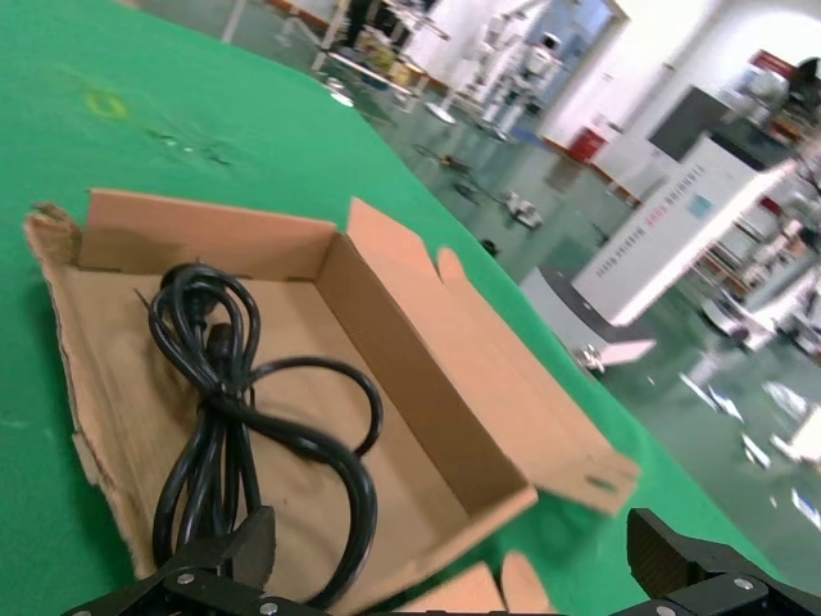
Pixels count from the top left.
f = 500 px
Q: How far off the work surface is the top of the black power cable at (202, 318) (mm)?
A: 80
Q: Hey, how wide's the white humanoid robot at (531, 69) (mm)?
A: 474
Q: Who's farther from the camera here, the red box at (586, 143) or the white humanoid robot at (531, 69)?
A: red box
